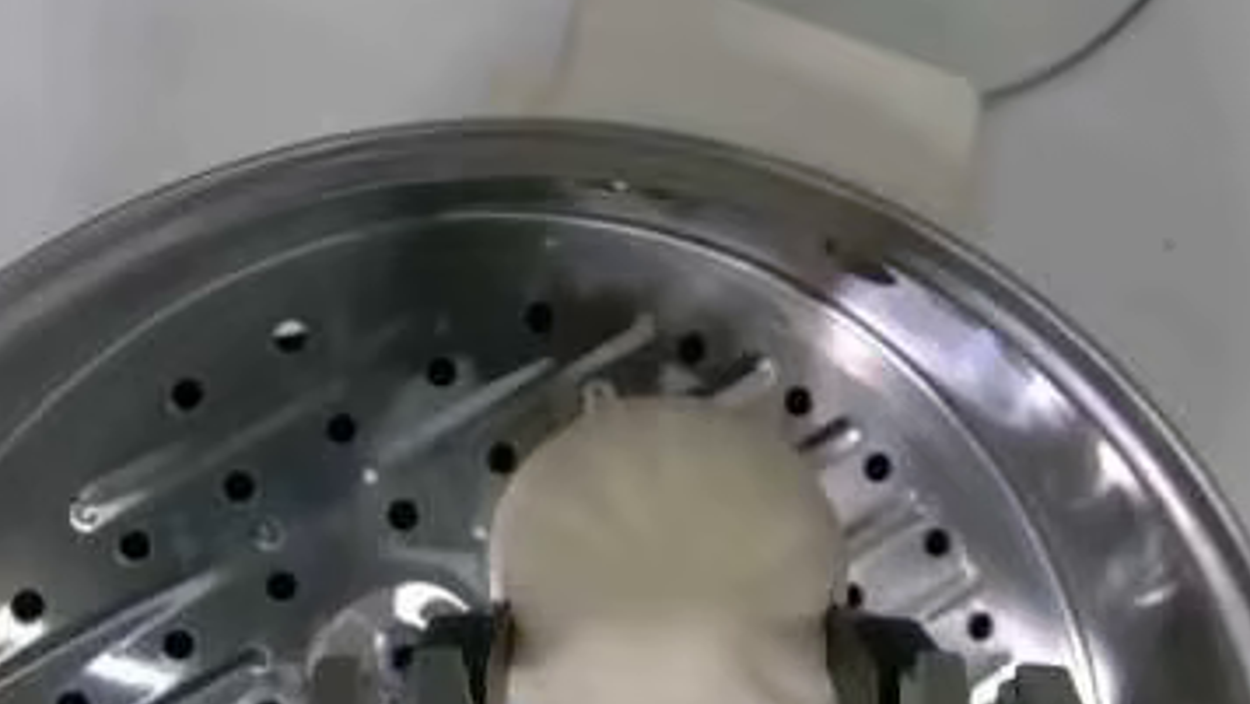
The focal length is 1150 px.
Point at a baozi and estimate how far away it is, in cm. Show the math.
Position in the image: (660, 572)
Endpoints: (491, 563), (845, 563)
Size in pixels = 845 - 491 = 354 px
Physical size ~ 7.2 cm
Distance from the camera = focal length * physical size / size in pixels = 1150 * 7.2 / 354 = 23.4 cm
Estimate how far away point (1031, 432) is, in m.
0.232
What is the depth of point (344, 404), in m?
0.252
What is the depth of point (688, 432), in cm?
24.0
